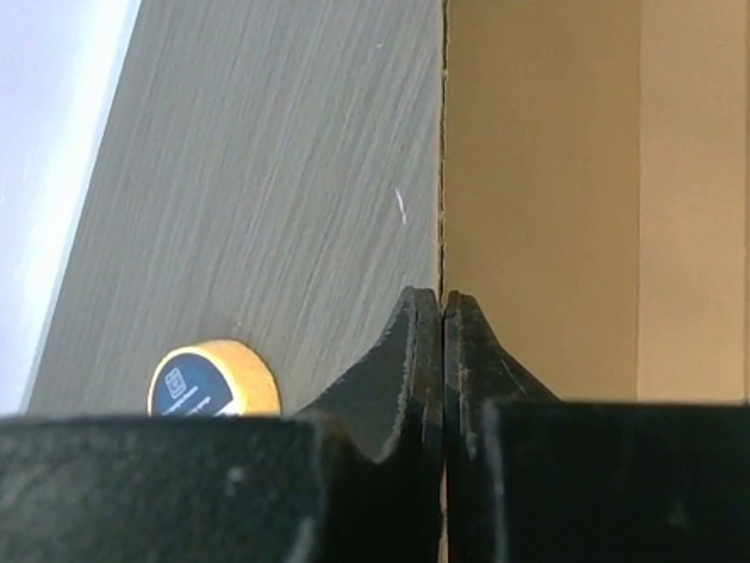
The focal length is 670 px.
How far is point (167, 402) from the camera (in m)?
0.504
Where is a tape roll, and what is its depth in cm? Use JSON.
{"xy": [219, 377], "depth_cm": 47.3}
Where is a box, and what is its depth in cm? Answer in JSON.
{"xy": [720, 144], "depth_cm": 34.9}
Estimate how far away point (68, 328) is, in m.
0.625
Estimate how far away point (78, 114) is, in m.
0.614
